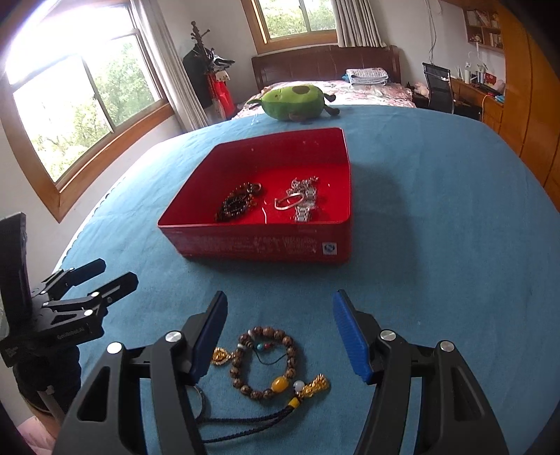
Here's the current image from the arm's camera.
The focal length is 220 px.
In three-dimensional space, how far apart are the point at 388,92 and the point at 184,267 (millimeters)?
Going straight from the point at 388,92 to the point at 184,267 covers 2343 millimetres.
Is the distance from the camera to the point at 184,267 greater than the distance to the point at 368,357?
yes
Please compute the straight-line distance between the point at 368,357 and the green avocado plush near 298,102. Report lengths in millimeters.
A straight line from the point at 368,357 to the green avocado plush near 298,102 would be 603 millimetres long.
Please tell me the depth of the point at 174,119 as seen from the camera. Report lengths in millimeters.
From the lens, the point at 174,119 is about 1713 millimetres away.
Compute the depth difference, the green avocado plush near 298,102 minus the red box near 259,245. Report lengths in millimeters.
Measured from the camera, the green avocado plush near 298,102 sits behind the red box near 259,245 by 261 millimetres.
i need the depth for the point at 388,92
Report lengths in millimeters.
The depth of the point at 388,92 is 1588 millimetres.
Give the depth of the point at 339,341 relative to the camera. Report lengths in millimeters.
Relative to the camera, the point at 339,341 sits at a depth of 187 millimetres.
